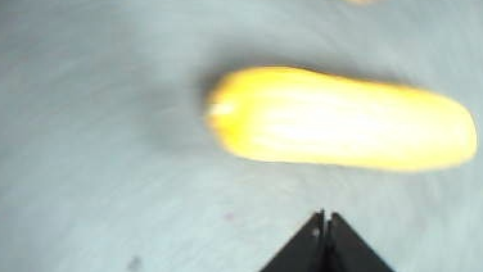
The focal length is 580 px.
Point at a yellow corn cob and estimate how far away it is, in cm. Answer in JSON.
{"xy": [269, 113], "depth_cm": 23.8}
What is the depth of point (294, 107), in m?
0.242
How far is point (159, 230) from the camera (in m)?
0.251
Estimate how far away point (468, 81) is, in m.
0.329
